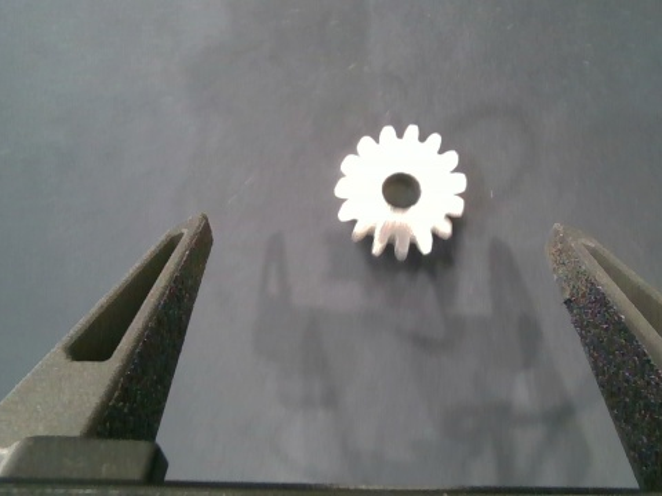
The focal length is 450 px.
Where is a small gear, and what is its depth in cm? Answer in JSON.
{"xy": [399, 188], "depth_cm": 18.0}
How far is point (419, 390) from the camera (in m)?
0.21
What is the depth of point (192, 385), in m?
0.22
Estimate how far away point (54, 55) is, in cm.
21.4
